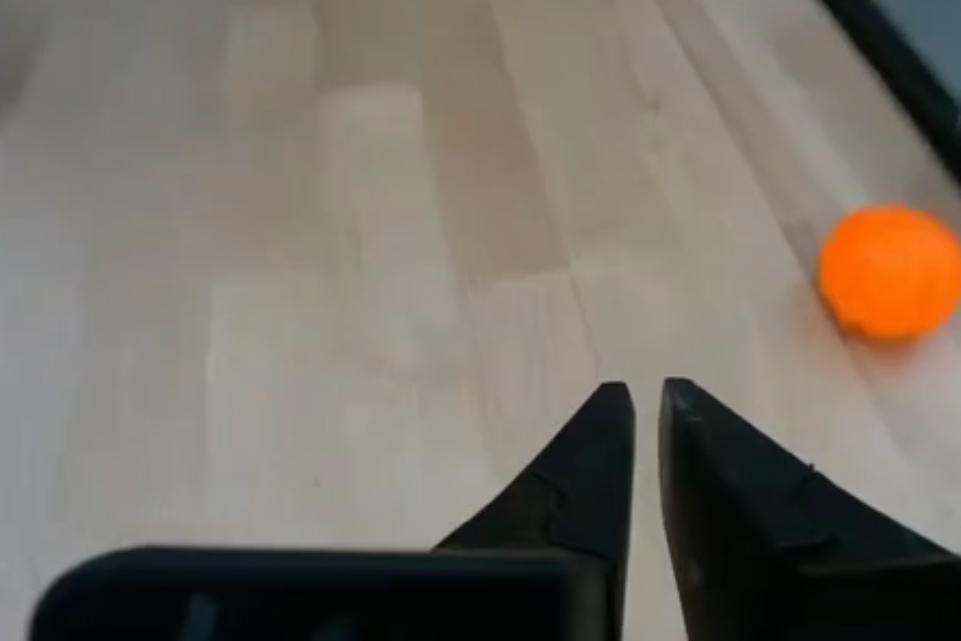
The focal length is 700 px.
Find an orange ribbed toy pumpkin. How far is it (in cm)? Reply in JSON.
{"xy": [894, 267], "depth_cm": 24.8}
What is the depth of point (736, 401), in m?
0.253
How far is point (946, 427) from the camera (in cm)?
25.0
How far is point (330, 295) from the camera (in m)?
0.271
